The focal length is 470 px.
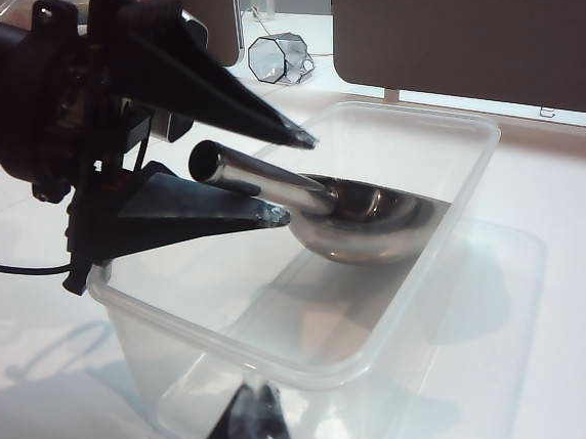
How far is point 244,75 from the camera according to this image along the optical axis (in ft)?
2.917

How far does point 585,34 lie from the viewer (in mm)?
533

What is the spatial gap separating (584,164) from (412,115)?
257 mm

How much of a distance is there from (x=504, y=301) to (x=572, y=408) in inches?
3.57

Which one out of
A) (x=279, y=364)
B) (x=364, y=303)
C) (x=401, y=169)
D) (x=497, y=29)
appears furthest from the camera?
(x=497, y=29)

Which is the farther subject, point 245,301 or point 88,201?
point 245,301

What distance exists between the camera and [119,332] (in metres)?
0.232

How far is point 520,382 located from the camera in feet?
0.904

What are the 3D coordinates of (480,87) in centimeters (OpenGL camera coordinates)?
(25.4, 17.9, -63.0)

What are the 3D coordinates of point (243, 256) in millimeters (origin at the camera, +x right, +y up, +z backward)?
(-40, -30, -377)

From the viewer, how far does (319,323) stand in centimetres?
32.8

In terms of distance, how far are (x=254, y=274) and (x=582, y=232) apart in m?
0.282

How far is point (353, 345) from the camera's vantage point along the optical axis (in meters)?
0.308

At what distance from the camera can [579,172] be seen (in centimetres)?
49.2

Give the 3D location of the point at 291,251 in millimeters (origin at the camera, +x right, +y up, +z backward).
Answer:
(-1, -27, -397)

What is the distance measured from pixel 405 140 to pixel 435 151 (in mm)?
27

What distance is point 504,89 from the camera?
61.5 cm

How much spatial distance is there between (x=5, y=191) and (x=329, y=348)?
425mm

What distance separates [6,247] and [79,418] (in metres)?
0.231

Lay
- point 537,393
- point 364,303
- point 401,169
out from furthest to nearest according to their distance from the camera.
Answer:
point 401,169 → point 364,303 → point 537,393

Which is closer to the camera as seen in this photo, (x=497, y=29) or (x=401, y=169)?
(x=401, y=169)

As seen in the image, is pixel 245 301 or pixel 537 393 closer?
pixel 537 393

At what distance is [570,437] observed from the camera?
24.4cm
